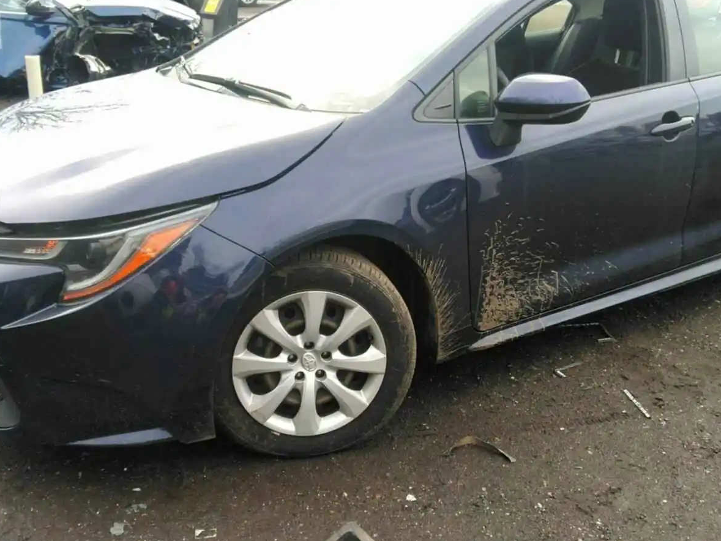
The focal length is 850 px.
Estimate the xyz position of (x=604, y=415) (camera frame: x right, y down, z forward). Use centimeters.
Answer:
(90, 54, 316)

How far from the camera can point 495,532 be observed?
2.52 meters

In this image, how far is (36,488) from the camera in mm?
2657

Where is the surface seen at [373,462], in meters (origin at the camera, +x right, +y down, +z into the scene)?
(0.04, 0.64, 2.85)

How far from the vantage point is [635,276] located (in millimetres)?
3513

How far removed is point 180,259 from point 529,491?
4.30 feet

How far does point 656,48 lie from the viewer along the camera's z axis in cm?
344

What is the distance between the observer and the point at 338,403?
280 cm

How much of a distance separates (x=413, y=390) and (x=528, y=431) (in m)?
0.49

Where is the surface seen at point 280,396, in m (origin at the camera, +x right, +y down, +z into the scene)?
(-0.25, 0.40, 2.68)

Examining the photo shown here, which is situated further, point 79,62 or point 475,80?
point 79,62

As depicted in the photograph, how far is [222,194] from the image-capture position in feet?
8.13

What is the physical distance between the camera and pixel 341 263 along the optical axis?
2.69m

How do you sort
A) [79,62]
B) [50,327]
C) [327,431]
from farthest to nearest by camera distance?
[79,62], [327,431], [50,327]

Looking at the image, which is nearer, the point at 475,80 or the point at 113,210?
the point at 113,210

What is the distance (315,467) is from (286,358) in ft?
1.32

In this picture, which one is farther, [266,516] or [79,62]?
[79,62]

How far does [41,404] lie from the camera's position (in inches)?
96.9

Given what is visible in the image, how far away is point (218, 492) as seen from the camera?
8.71 ft

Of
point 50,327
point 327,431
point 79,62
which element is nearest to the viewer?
point 50,327

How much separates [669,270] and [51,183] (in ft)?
8.34

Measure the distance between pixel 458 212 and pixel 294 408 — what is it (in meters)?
0.85

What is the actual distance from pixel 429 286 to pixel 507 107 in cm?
66
